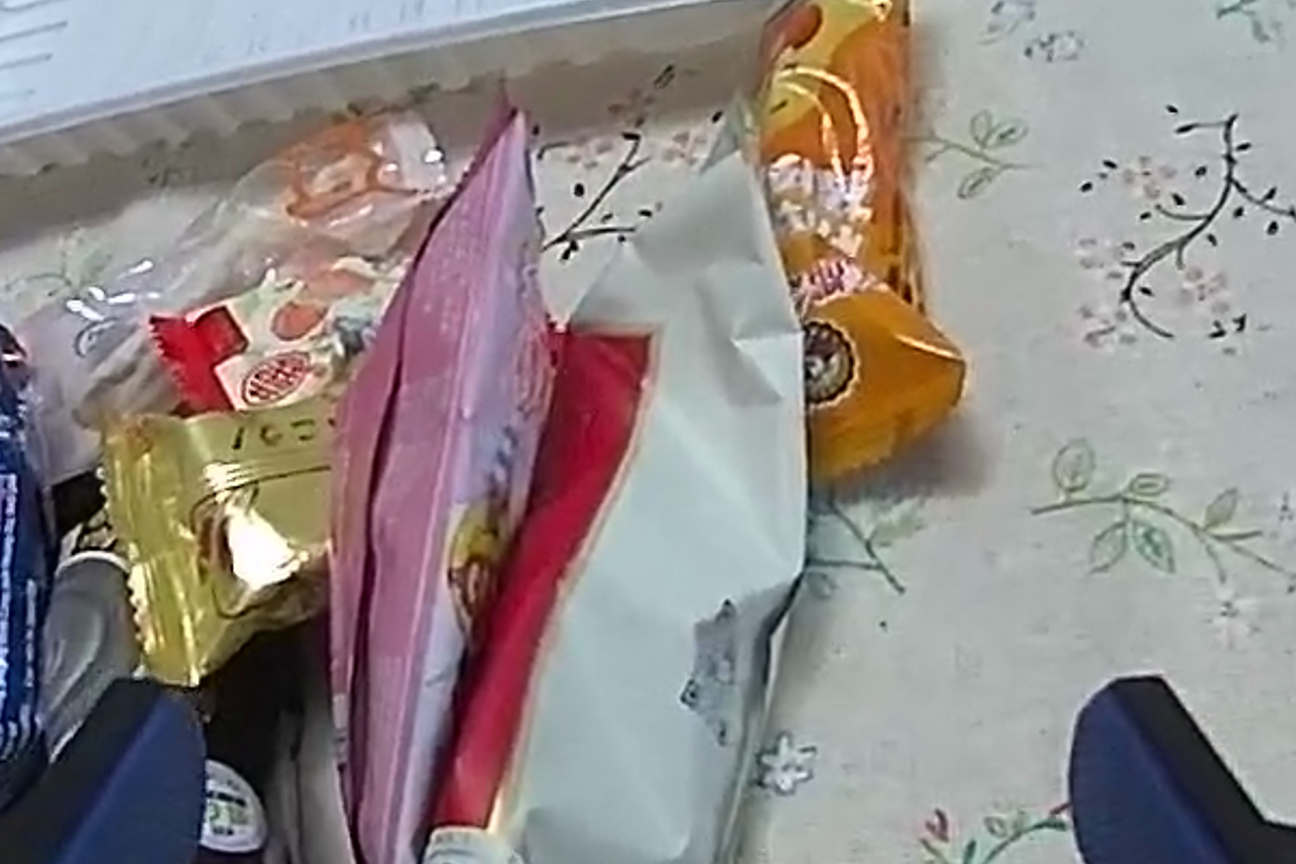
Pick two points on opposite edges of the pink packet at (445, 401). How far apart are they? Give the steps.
Actual size ≈ 9.7 cm
Edge pixels: (350, 826), (510, 116)
Size in the image = √((510 − 350)² + (826 − 116)²) = 728 px
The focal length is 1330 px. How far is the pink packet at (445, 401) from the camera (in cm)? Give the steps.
Depth = focal length × actual size / size in the image = 1330 × 9.7 / 728 = 17.7 cm
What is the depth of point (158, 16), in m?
0.36
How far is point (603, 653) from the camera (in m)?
0.16
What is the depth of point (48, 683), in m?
0.18
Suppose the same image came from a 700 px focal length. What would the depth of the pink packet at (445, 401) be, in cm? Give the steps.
Depth = focal length × actual size / size in the image = 700 × 9.7 / 728 = 9.3 cm
